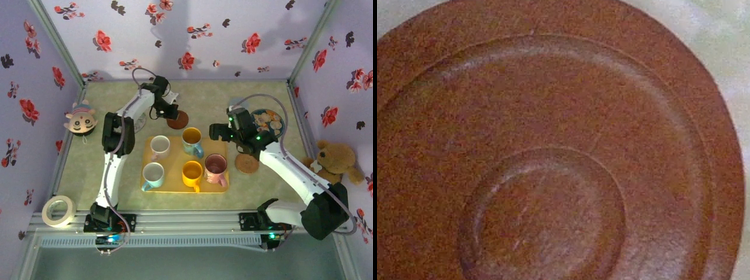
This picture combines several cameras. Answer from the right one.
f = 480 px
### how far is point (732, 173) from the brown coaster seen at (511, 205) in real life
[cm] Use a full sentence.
The distance of the brown coaster seen at (511, 205) from point (732, 173) is about 6.0 centimetres.

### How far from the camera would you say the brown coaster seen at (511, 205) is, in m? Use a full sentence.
From the lens, the brown coaster seen at (511, 205) is about 0.109 metres away.

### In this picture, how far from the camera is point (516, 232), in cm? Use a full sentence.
The camera is separated from point (516, 232) by 11.0 centimetres.

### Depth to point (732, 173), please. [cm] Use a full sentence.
From the viewpoint of this photo, point (732, 173) is 12.5 centimetres away.

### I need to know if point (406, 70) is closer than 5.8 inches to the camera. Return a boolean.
True

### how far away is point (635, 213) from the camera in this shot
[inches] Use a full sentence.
Point (635, 213) lies at roughly 4.8 inches from the camera.

